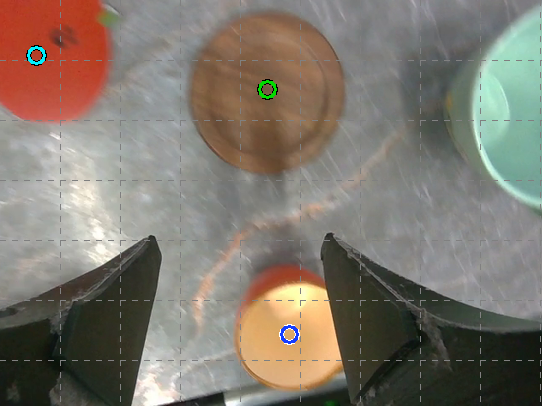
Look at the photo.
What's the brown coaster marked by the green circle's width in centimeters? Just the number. 9
